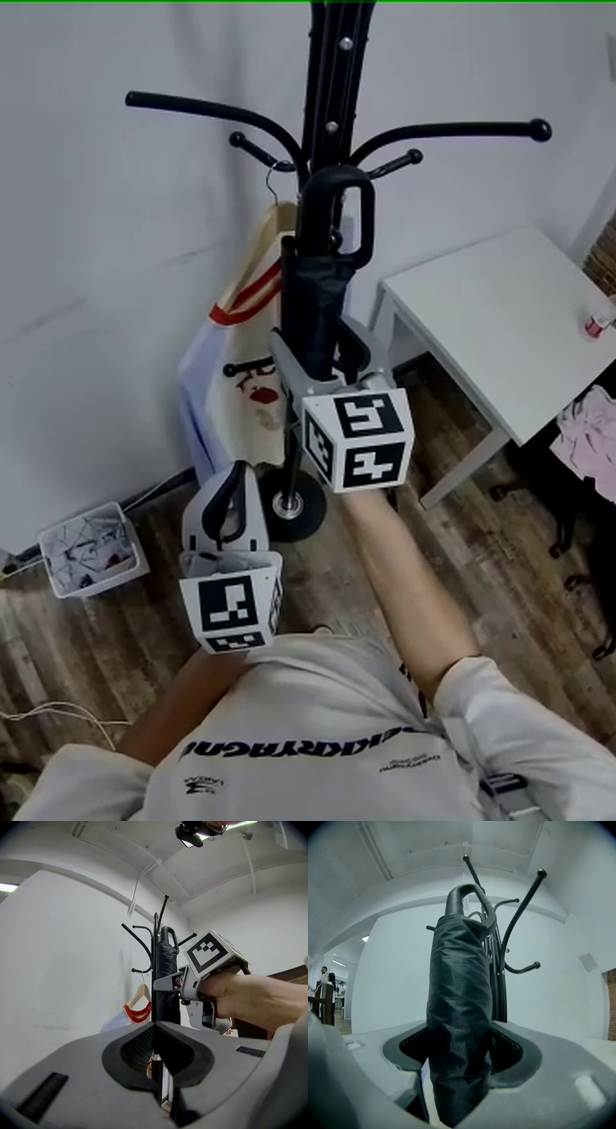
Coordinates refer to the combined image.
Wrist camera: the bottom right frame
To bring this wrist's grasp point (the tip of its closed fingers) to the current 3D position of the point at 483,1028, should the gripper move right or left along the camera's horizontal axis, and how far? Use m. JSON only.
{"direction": "right", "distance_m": 0.028}

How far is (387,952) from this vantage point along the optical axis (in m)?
0.62

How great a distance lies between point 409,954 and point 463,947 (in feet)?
2.13

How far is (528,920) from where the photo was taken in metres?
0.69

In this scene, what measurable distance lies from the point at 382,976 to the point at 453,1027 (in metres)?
0.77

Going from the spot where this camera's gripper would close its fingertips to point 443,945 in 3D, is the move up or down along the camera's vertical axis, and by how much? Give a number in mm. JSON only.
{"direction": "up", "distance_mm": 82}

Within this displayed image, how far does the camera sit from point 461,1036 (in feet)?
0.23

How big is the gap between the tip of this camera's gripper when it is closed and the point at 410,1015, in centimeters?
51.8

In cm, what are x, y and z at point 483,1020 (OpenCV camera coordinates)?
(2.0, 4.3, 7.8)

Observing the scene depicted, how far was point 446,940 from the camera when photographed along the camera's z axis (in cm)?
8.9

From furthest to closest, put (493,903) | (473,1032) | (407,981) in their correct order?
(493,903) → (407,981) → (473,1032)

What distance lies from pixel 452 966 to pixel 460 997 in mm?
28

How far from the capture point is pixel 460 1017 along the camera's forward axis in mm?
72

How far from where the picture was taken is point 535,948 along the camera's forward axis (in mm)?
601

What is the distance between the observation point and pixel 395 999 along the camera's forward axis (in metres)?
0.51

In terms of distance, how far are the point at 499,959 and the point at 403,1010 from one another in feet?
1.95

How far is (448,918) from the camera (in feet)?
0.33

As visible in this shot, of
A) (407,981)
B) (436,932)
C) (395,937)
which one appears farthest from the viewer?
(395,937)

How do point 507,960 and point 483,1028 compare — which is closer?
point 483,1028

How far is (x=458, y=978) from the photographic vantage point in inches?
3.10

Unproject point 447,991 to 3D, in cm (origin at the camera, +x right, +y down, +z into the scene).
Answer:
(-1.3, 1.5, 7.8)

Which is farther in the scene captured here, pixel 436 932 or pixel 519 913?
pixel 519 913

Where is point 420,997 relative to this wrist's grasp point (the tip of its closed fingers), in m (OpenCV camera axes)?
(-0.244, 0.081, 0.405)

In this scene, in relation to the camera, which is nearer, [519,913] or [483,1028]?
[483,1028]

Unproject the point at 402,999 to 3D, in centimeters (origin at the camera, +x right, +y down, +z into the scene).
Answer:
(-38.1, 15.6, 50.8)

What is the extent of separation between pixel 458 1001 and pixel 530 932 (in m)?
0.93

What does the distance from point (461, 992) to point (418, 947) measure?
2.186 ft
